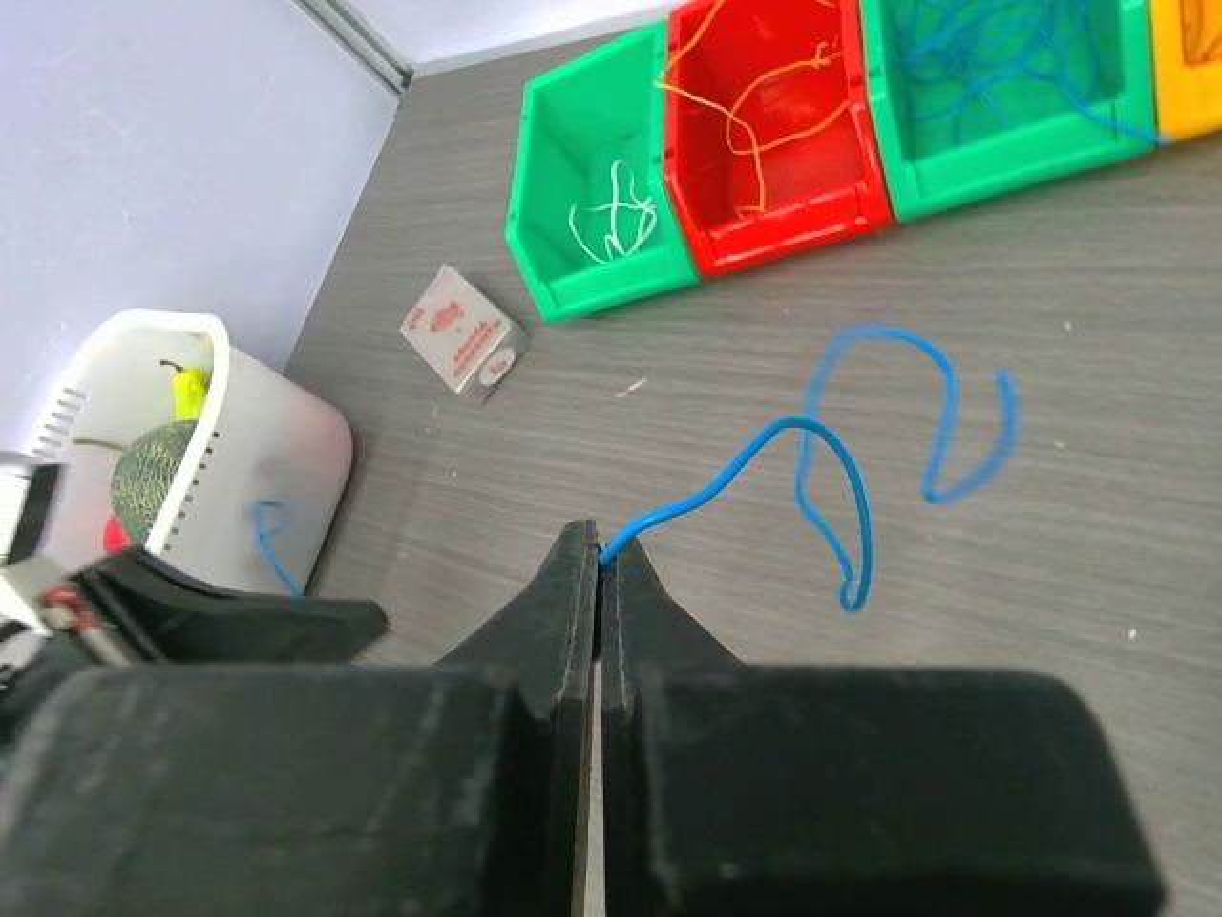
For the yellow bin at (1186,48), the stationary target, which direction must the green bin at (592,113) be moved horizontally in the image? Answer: right
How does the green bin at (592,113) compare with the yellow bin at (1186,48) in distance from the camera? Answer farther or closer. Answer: farther
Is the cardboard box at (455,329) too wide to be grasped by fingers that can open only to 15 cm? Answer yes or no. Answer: no
